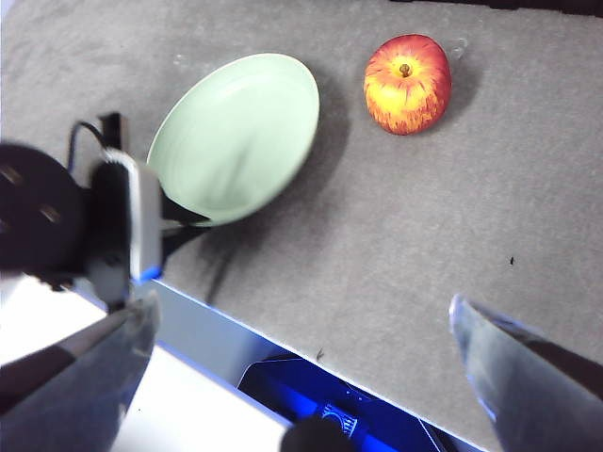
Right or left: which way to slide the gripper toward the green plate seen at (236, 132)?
left
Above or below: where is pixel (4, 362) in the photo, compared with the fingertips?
below
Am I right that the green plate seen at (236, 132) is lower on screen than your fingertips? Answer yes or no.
no
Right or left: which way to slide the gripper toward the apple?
right
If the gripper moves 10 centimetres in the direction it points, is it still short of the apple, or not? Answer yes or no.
yes
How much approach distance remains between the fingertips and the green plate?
34.1 centimetres
